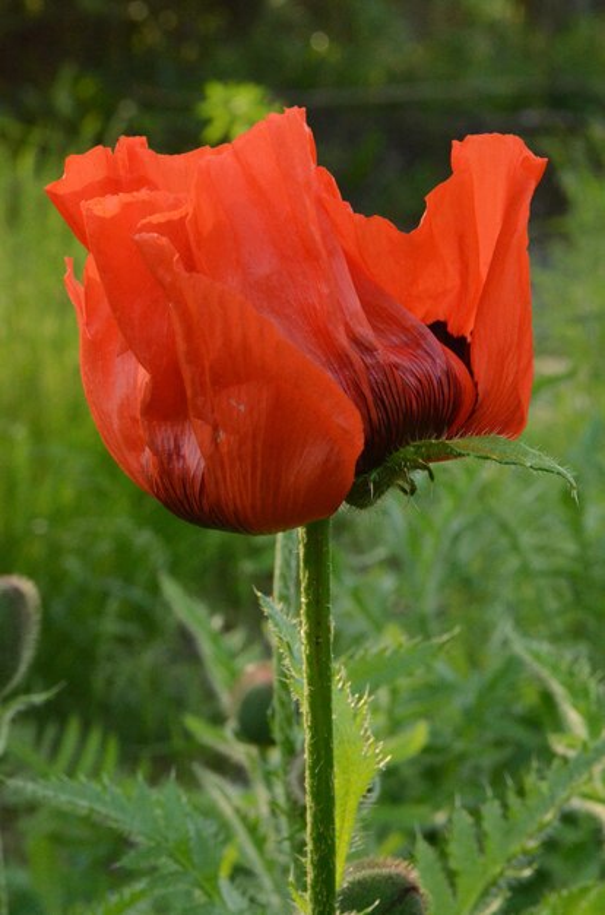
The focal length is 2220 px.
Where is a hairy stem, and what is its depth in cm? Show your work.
Position in the image: (285, 697)
Edge pixels: (285, 531), (297, 885)
Apparent size = √((297 - 285)² + (885 - 531)²) = 354 px
Actual size ≈ 8.6 cm
Distance from the camera = focal length · actual size / apparent size = 2220 · 8.6 / 354 = 53.9 cm
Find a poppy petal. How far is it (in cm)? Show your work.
Position in the image: (463, 266)
Edge pixels: (455, 143), (507, 433)
Apparent size = √((507 - 455)² + (433 - 143)²) = 295 px
Actual size ≈ 6.0 cm
Distance from the camera = focal length · actual size / apparent size = 2220 · 6.0 / 295 = 45.2 cm
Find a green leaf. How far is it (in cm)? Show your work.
Position in the image: (449, 450)
Edge pixels: (355, 480), (563, 468)
Apparent size = √((563 - 355)² + (480 - 468)²) = 208 px
Actual size ≈ 4.0 cm
Distance from the camera = focal length · actual size / apparent size = 2220 · 4.0 / 208 = 42.7 cm
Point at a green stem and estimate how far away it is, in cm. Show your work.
Position in the image: (317, 716)
Edge pixels: (314, 524), (323, 912)
Apparent size = √((323 - 314)² + (912 - 524)²) = 388 px
Actual size ≈ 7.5 cm
Distance from the camera = focal length · actual size / apparent size = 2220 · 7.5 / 388 = 42.9 cm
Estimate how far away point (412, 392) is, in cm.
44.4
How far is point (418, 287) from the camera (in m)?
0.46
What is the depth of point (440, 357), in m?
0.45
